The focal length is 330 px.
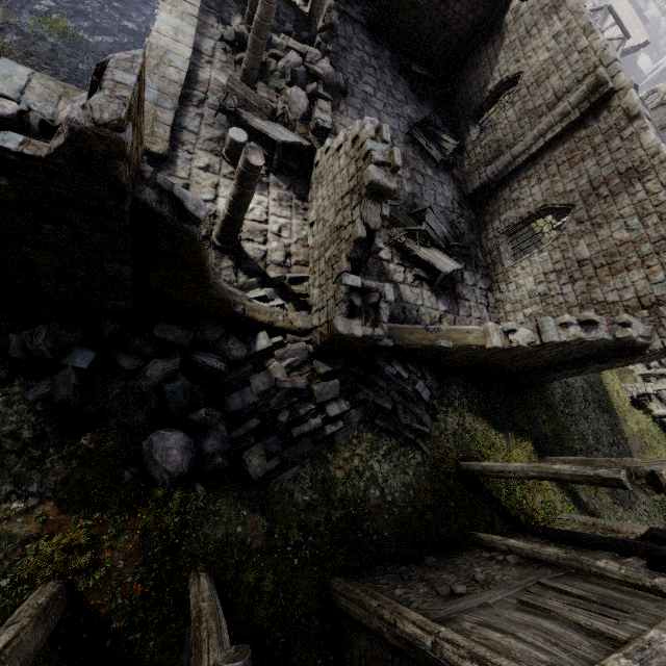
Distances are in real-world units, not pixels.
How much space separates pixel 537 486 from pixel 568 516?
4.29 ft

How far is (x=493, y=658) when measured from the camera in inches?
175

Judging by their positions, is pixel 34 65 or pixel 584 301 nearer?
pixel 34 65

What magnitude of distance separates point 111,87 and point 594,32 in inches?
744

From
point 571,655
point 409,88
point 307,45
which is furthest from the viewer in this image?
point 409,88

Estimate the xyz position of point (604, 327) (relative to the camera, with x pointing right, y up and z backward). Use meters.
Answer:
(8.33, 0.18, -10.23)

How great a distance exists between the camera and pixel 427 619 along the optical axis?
5.50 meters

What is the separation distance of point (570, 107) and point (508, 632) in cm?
1738

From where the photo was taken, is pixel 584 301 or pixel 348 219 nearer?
pixel 348 219

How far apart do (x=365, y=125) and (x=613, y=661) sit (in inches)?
429

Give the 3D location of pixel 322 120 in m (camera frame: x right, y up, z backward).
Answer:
(-0.43, 8.42, -13.18)

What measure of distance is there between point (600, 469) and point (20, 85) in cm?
1695

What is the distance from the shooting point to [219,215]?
1031 centimetres

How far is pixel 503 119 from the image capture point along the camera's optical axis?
16.9 metres

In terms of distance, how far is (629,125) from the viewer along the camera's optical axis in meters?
11.9

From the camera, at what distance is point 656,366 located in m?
21.1

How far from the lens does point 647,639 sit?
4676 millimetres

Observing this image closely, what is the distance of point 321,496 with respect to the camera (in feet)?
27.5

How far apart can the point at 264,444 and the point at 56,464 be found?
3.93 metres

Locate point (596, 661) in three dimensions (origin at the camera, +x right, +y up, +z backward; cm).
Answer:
(356, -443, -450)

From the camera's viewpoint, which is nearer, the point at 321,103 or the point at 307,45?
the point at 321,103

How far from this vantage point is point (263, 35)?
10.9m

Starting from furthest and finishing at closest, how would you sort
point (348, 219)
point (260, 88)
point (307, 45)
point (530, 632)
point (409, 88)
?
point (409, 88), point (307, 45), point (260, 88), point (348, 219), point (530, 632)
